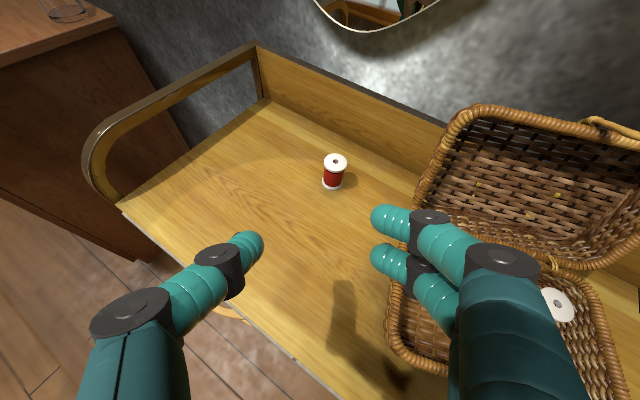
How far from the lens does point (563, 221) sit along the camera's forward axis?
0.227m

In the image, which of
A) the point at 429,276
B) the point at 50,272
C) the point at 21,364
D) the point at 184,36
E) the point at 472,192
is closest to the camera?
the point at 429,276

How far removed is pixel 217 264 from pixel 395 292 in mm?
159

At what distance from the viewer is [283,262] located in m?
0.257

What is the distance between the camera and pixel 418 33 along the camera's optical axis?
0.236 m

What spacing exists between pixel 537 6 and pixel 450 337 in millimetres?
250

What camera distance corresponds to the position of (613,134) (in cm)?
15.8

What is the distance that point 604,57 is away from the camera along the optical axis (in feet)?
0.588

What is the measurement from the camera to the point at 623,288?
0.263 m

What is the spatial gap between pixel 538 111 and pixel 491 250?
24.1 centimetres

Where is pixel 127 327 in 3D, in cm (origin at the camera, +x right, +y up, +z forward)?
(-5.3, -3.5, 6.5)

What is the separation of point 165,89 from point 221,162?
0.335 ft

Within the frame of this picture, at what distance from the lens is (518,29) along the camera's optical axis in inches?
7.67

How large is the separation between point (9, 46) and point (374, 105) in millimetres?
689

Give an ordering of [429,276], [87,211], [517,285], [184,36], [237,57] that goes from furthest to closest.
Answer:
1. [87,211]
2. [184,36]
3. [237,57]
4. [429,276]
5. [517,285]

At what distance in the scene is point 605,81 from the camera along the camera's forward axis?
187mm

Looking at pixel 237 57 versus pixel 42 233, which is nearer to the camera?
pixel 237 57

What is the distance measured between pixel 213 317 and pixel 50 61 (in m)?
0.883

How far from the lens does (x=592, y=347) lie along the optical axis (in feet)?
0.648

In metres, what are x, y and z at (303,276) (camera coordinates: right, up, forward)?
(-0.018, -0.081, 0.251)

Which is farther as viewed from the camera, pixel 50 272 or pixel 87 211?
pixel 50 272

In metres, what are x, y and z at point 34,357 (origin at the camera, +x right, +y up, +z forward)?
(-1.010, -0.557, 0.833)

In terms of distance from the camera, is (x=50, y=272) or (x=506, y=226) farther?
(x=50, y=272)
